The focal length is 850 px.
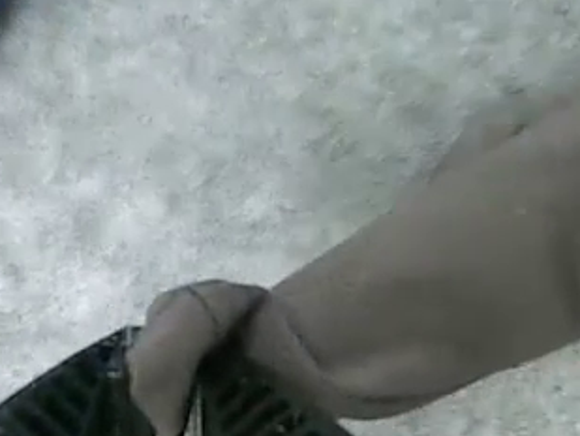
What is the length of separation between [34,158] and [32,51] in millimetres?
23

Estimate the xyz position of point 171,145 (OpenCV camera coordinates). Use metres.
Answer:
(-0.025, -0.015, 0.179)

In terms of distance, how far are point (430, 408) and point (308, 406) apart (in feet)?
0.304

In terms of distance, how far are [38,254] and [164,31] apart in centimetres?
5.6

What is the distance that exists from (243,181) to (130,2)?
0.044 metres

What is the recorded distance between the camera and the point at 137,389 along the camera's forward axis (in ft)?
0.380

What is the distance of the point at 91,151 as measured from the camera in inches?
7.02

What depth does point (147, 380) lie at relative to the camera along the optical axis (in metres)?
0.116

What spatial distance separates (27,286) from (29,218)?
0.051 ft

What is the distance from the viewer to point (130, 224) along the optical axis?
18.2cm

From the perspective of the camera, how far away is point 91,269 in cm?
18.4

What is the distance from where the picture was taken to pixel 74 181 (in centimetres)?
17.9

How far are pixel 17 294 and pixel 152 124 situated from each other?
49 mm

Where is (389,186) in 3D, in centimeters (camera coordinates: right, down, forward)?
(2.1, -0.7, 18.4)

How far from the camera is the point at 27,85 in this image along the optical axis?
6.87 inches

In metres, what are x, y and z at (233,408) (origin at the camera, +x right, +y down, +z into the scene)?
(-0.007, 0.025, 0.110)

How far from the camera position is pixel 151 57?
175 mm

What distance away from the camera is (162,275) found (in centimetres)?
18.5
